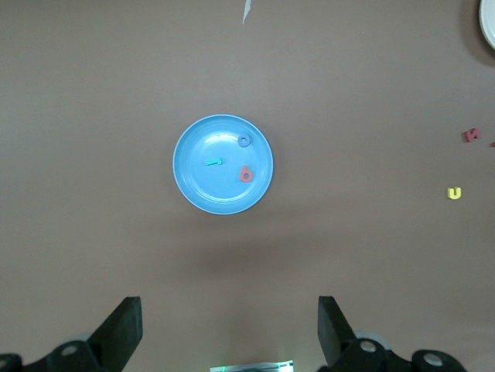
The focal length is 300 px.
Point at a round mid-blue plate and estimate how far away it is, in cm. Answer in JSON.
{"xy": [189, 182], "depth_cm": 61.1}
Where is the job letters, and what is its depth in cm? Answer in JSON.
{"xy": [246, 177], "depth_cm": 61.4}
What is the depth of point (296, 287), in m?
0.663
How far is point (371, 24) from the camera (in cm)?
57.3
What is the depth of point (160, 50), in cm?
57.8
